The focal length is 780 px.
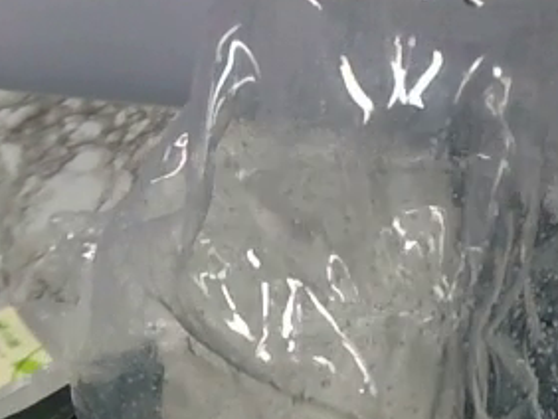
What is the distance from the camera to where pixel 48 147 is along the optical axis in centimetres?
74.4

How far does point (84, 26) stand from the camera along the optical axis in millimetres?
797

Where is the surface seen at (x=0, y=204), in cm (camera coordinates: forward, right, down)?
(68.9, -22.7, -0.2)

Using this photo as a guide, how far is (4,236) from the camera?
66.3 cm

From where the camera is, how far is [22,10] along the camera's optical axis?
0.794m

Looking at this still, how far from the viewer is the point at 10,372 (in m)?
0.475

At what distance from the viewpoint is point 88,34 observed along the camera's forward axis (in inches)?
31.63

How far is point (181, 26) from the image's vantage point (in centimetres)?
78.5

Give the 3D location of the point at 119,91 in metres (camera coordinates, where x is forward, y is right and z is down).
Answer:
(0.844, -0.160, -0.119)

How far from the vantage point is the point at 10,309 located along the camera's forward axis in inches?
19.96

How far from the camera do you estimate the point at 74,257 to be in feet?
2.129
